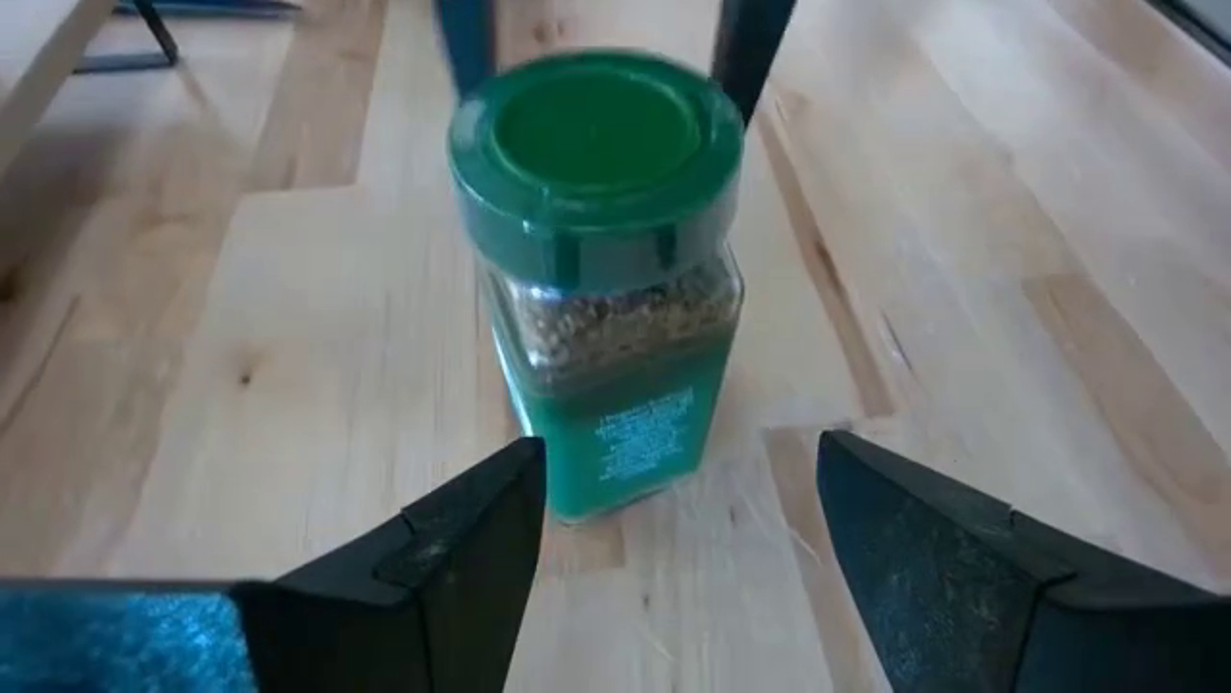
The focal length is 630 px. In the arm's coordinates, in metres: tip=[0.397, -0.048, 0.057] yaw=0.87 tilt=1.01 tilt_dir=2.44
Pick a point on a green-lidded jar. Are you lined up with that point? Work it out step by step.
Green-lidded jar: pixel (597, 137)
Where the gripper would land, going straight down: (660, 578)
Gap right in the image ≈ -0.014 m
Gap up in the image ≈ 0.030 m
Image right, in the arm's axes = (cos(yaw), sin(yaw)) = (cos(0.87), sin(0.87)) = (0.645, 0.764)
Image up, in the arm's axes = (-sin(yaw), cos(yaw)) = (-0.764, 0.645)
Move = gap right × image right + gap up × image up = -0.014 × (0.645, 0.764) + 0.030 × (-0.764, 0.645) = (-0.032, 0.009) m
Goal = tip + move = (0.397, -0.048) + (-0.032, 0.009) = (0.365, -0.039) m
Distance to move = √((-0.032)² + 0.009²) = 0.033 m
Lined up (within 0.02 m)? 0.033 ≥ 0.02, so no
